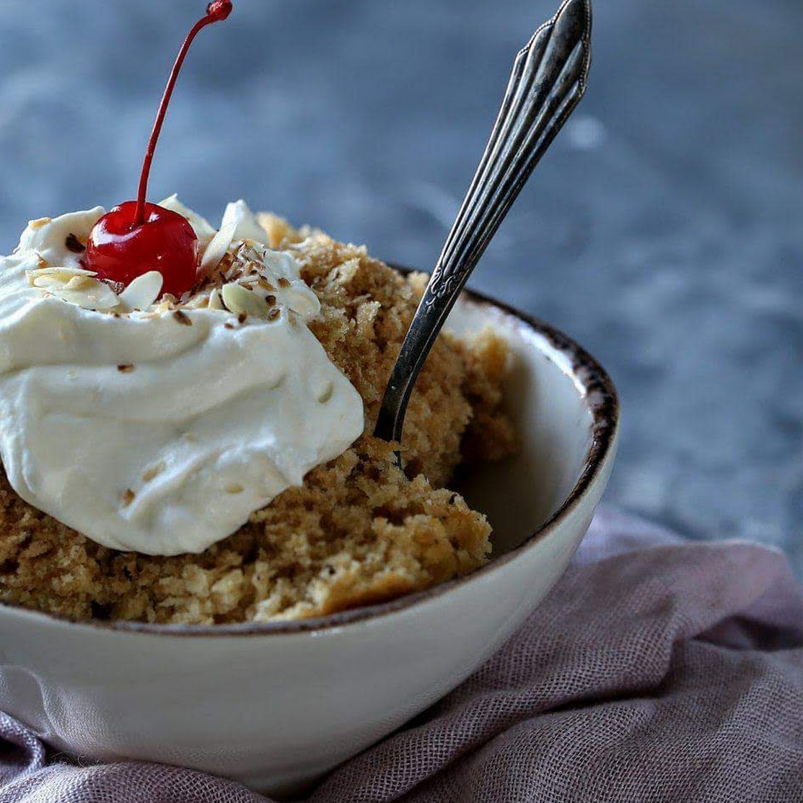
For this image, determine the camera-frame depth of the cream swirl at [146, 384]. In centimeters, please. The cream swirl at [146, 384] sits about 32.3 cm away.
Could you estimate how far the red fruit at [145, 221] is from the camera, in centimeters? Close to 35.0 cm.
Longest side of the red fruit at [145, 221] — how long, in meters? It's about 0.051 m long.
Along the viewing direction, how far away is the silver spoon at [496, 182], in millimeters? 353 mm or so.
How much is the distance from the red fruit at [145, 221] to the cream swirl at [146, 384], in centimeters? It comes to 3.8 cm.
